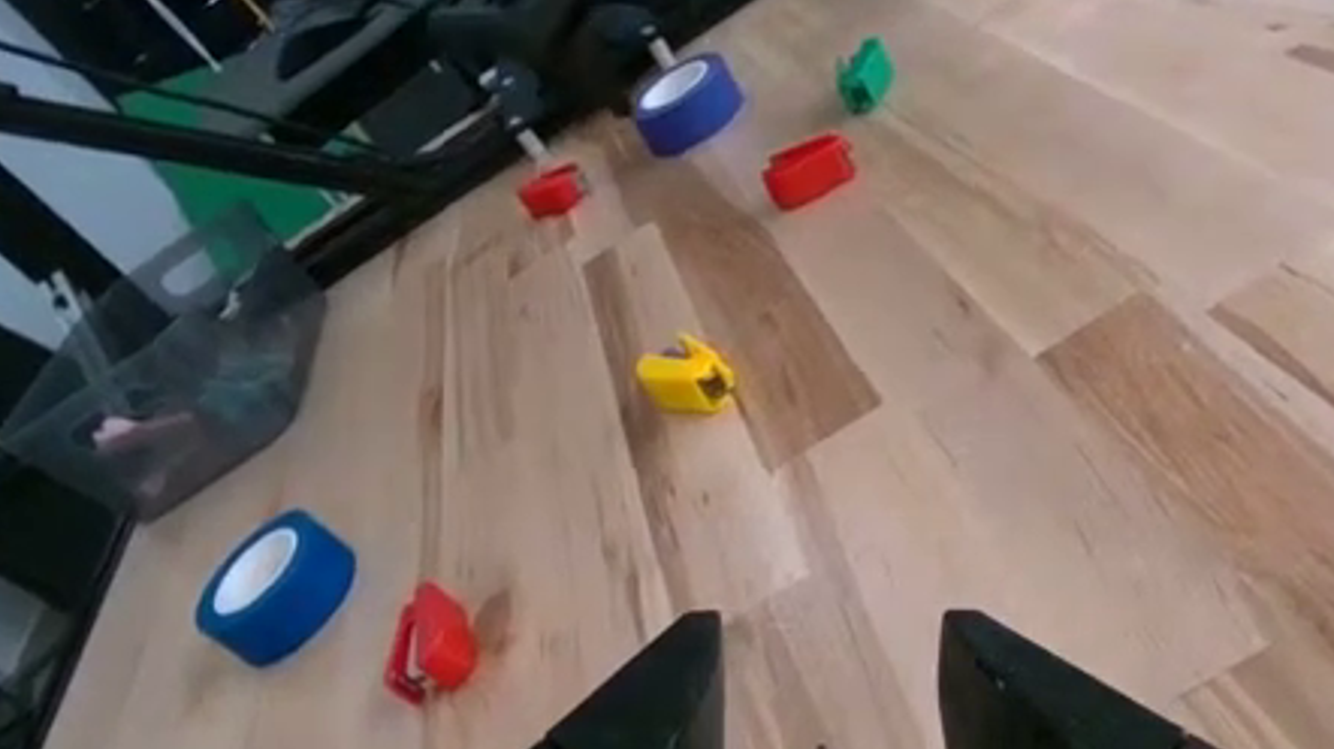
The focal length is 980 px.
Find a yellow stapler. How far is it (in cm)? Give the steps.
Position in the image: (683, 372)
Endpoints: (661, 354), (717, 409)
Size in the image = √((717 − 661)² + (409 − 354)²) = 78 px
Physical size ≈ 3.0 cm
Distance = focal length × physical size ÷ size in the image = 980 × 3.0 ÷ 78 = 37.7 cm
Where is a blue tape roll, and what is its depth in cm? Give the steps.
Position in the image: (282, 584)
Endpoints: (226, 649), (327, 532)
Size in the image = √((327 − 226)² + (649 − 532)²) = 155 px
Physical size ≈ 5.9 cm
Distance = focal length × physical size ÷ size in the image = 980 × 5.9 ÷ 155 = 37.3 cm
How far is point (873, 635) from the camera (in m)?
0.254
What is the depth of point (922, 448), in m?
0.291
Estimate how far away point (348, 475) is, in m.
0.479
